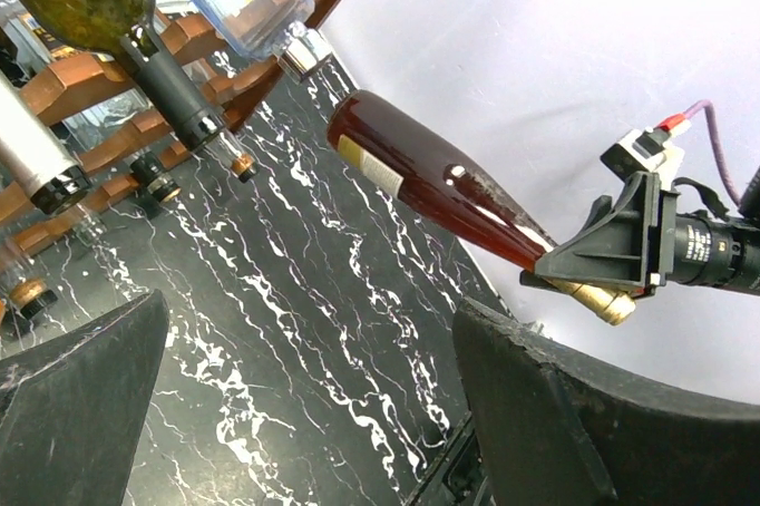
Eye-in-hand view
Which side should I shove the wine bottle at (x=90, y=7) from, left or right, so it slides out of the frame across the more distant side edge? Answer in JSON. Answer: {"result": "left"}
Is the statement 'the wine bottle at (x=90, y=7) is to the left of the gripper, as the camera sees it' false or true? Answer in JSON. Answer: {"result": "true"}
